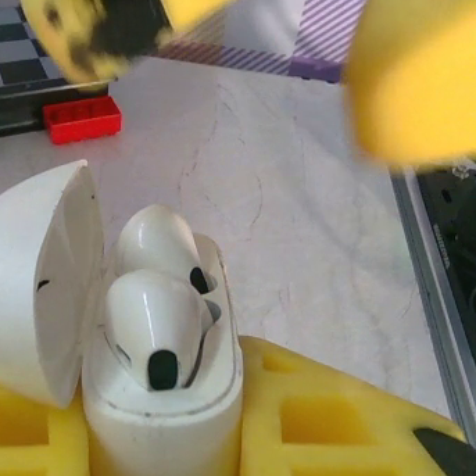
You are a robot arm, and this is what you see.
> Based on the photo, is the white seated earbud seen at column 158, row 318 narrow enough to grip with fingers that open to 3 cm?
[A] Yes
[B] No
A
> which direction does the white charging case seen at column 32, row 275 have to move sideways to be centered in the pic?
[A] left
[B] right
B
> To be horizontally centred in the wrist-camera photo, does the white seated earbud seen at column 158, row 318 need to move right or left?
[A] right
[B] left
A
